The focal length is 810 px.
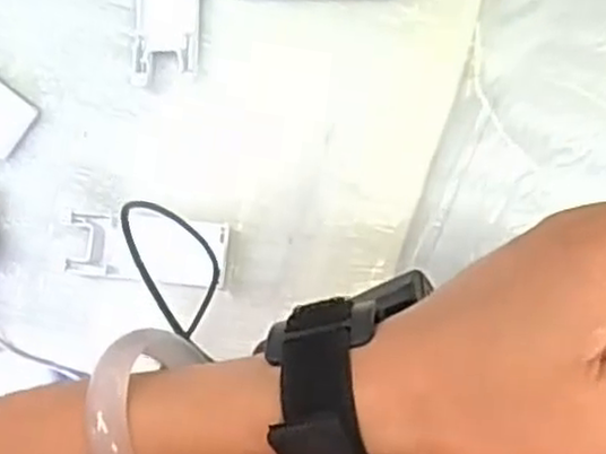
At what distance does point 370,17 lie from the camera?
0.498 m

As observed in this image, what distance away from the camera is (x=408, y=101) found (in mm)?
499

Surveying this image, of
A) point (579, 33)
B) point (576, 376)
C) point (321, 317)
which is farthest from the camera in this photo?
point (579, 33)

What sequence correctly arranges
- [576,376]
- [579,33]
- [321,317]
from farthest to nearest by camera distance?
[579,33], [321,317], [576,376]

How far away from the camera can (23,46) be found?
1.734 feet

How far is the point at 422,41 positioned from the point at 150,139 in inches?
6.98

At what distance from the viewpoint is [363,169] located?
0.499m

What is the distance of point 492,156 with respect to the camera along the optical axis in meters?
0.498

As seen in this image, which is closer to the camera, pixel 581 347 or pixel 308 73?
pixel 581 347

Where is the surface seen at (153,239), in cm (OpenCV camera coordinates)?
(-9.2, 0.8, 49.7)

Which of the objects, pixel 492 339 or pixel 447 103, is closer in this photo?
pixel 492 339

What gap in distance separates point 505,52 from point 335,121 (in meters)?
0.111

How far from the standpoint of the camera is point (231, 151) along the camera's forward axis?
0.502 metres

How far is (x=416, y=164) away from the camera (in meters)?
0.498

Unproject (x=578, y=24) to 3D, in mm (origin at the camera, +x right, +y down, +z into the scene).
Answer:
(166, -121, 496)

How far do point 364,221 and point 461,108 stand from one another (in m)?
0.090

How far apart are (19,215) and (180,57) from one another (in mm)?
144

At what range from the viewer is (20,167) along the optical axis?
523 mm

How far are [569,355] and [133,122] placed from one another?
1.205 ft

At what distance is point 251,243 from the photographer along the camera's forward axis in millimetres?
498

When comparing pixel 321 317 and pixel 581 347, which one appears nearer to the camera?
pixel 581 347

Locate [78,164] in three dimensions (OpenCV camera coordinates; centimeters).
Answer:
(-14.3, -4.0, 52.0)

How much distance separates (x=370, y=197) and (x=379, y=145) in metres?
0.032
